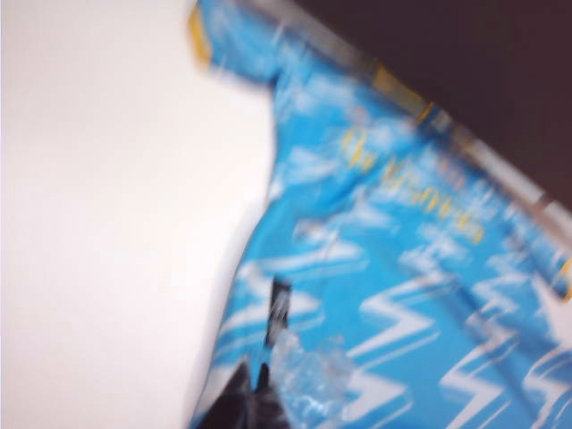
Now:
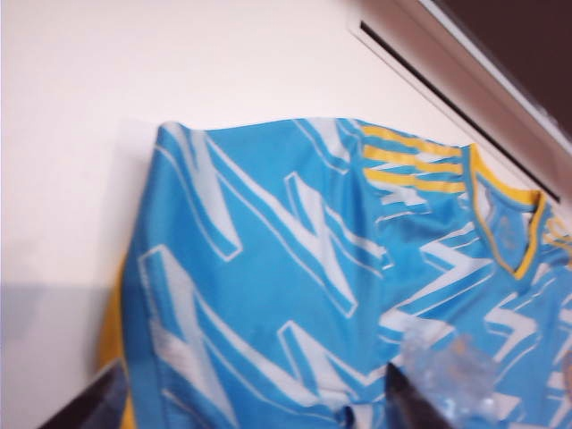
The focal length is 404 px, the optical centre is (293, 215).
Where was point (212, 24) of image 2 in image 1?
out of view
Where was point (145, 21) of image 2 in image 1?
out of view
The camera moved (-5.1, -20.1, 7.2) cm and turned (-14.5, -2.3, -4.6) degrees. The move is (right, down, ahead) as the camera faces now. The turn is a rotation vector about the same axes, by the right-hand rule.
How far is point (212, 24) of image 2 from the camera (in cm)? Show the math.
In image 1: out of view, so can't triangulate
Depth by eye ≈ 27.1 cm
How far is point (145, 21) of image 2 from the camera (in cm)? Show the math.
In image 1: out of view, so can't triangulate
Depth by eye ≈ 23.9 cm
